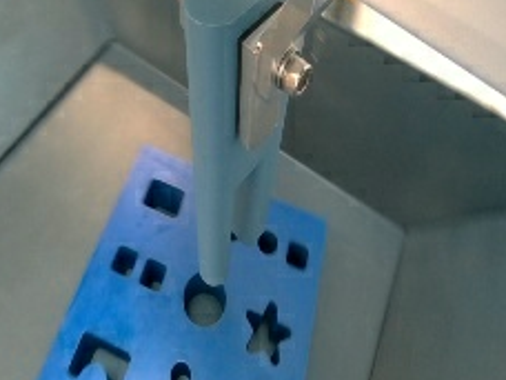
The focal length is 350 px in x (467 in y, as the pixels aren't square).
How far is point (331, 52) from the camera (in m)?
0.401
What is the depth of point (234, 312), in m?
0.342
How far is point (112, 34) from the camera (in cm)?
57.0
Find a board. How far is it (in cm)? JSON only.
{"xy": [152, 332], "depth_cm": 33.1}
